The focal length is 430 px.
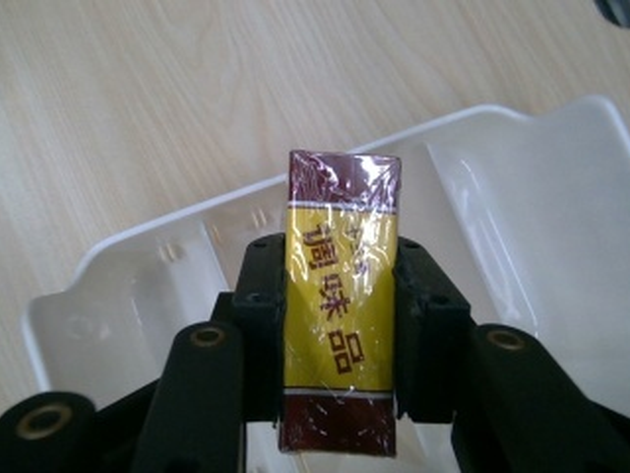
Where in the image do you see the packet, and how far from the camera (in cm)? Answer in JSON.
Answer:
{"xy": [339, 306], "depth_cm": 8.9}

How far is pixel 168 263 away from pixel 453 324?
0.591 feet

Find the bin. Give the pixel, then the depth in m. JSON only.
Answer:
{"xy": [562, 227], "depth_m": 0.224}

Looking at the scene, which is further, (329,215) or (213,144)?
(213,144)

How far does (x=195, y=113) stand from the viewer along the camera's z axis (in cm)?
24.2

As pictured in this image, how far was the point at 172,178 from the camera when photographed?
0.235 metres

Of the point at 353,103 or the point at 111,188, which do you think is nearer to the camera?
the point at 111,188

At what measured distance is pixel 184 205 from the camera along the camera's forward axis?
23.4 centimetres

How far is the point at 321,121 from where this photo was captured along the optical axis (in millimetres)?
253

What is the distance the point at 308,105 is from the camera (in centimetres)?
25.3

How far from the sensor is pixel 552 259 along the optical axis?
9.27 inches

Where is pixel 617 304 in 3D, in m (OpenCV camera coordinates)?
(0.140, 0.032, 0.207)

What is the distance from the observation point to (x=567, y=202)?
21.6 cm

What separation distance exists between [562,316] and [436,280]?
19.2 centimetres

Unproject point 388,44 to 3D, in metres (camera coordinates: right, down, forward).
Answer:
(0.045, -0.119, 0.267)

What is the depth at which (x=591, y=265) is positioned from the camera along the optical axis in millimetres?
215

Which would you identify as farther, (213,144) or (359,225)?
(213,144)

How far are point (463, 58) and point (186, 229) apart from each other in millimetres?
201

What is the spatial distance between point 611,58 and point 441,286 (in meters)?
0.298
